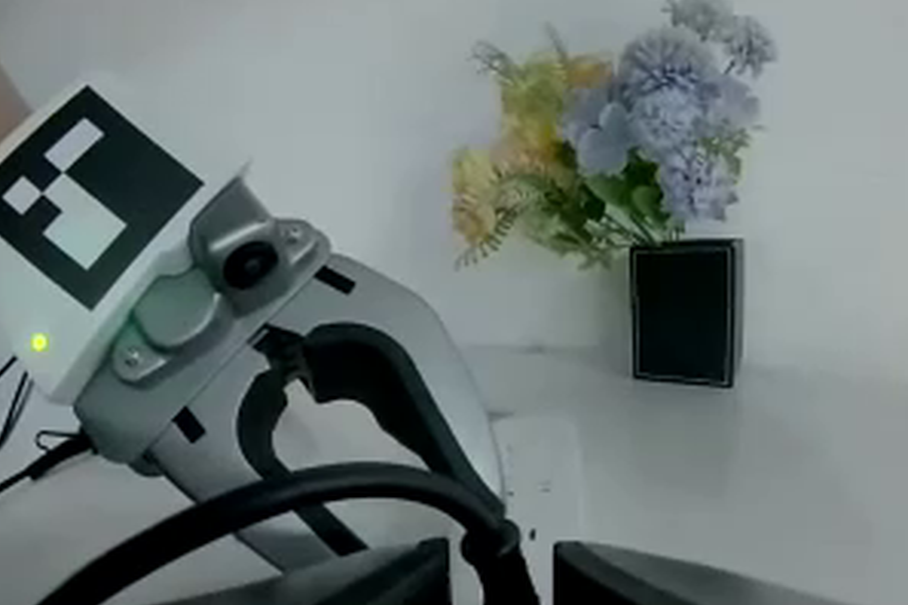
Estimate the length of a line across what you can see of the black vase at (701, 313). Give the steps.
Physical size ≈ 9.2 cm
Opposite edges: (631, 313), (741, 313)
Size in the image = 741 - 631 = 110 px
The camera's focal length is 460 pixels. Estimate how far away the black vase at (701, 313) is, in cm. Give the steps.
Distance from the camera = focal length * physical size / size in the image = 460 * 9.2 / 110 = 38.5 cm
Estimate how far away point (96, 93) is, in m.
0.115
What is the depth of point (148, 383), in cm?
12.6
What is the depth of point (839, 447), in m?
0.261
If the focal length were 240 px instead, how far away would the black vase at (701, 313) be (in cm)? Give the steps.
Distance from the camera = focal length * physical size / size in the image = 240 * 9.2 / 110 = 20.1 cm
